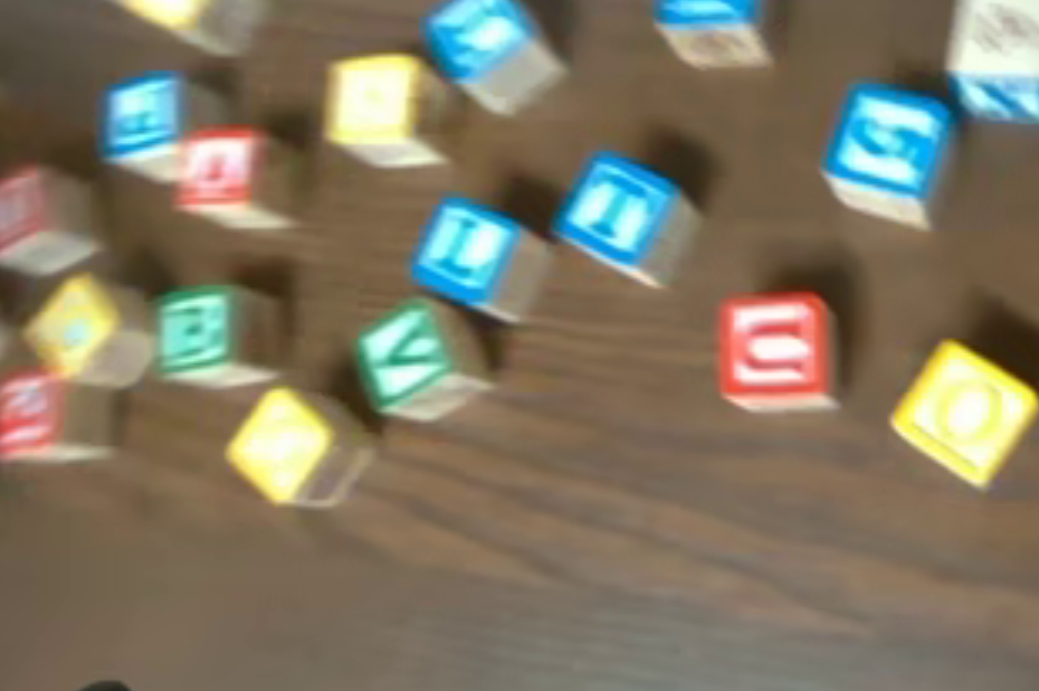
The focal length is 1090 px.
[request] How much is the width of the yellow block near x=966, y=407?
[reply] about 32 mm
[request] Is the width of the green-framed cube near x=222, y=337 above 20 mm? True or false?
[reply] true
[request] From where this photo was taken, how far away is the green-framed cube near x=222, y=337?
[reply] about 383 mm
